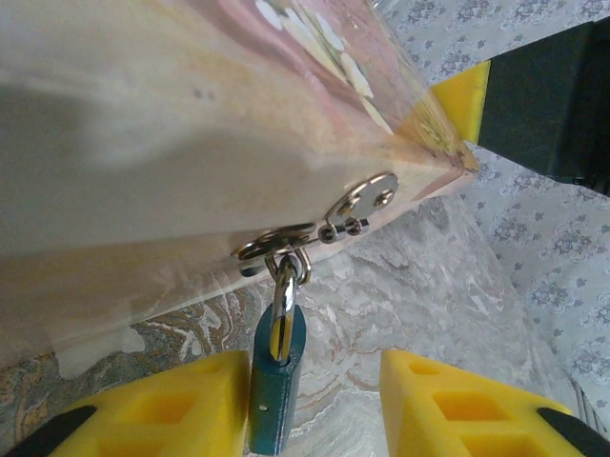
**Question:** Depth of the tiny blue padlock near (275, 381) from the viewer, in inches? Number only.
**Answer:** 3.3

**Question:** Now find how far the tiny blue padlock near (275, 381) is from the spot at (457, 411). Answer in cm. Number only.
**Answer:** 3.8

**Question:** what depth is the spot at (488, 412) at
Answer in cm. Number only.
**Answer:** 6.8

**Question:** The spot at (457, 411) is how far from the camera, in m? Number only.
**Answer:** 0.072

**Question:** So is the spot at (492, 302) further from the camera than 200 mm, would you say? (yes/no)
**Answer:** Yes

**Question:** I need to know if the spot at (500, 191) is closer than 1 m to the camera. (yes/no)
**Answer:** Yes

